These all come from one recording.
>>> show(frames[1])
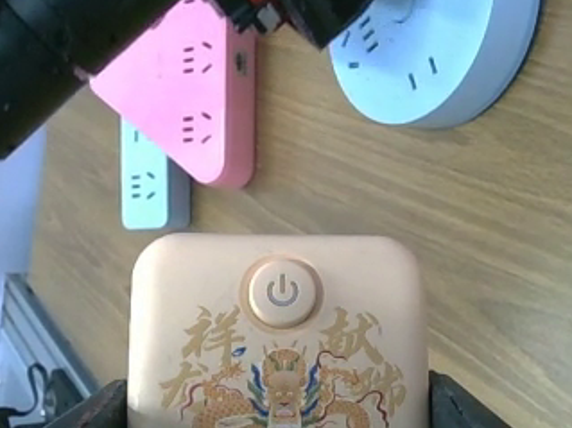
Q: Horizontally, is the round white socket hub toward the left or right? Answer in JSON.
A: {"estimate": "right"}
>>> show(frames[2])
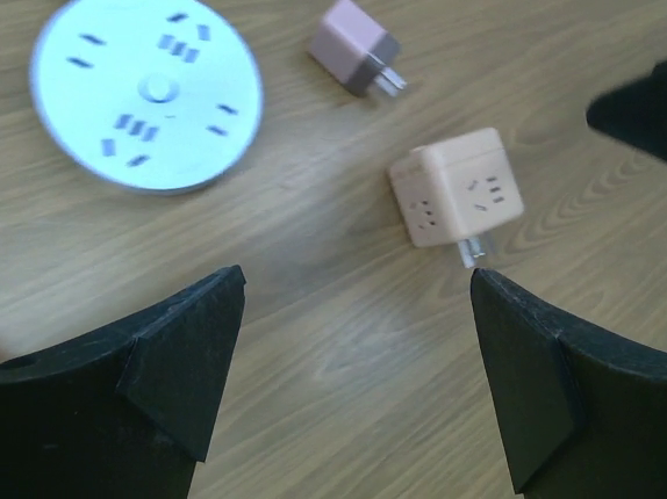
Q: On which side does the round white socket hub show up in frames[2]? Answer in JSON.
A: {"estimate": "left"}
